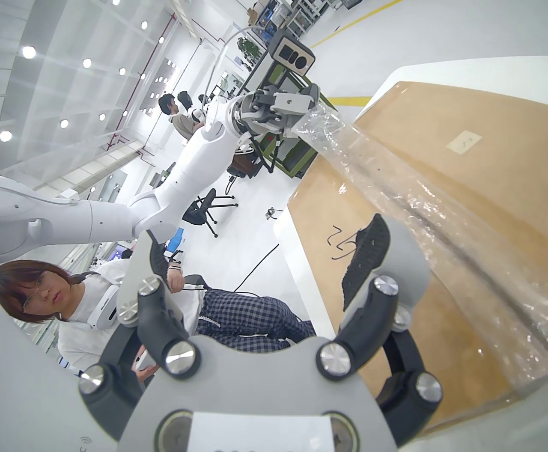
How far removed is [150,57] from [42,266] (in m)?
6.549

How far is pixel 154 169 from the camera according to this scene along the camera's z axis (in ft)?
17.399

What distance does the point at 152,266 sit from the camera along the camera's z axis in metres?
0.094

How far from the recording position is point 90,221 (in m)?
0.378

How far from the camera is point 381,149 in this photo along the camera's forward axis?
0.731 ft

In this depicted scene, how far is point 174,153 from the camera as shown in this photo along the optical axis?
5.312 metres

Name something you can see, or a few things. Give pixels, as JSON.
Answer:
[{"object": "clear plastic tape strip", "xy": [342, 140]}]

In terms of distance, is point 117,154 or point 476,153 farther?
point 117,154

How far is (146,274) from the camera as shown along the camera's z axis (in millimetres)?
89

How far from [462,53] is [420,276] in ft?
6.256

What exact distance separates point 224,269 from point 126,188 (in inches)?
169.43

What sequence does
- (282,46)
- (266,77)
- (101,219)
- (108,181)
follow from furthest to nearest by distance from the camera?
(108,181) → (266,77) → (101,219) → (282,46)

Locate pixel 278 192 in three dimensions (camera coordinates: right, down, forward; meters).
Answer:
(0.130, -0.308, 2.301)

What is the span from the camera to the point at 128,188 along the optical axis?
5134 mm

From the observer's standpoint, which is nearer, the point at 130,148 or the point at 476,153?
the point at 476,153

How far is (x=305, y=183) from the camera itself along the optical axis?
345 millimetres

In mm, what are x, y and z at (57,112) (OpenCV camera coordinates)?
(-4054, -2106, 3657)

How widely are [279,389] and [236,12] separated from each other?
21.779 ft
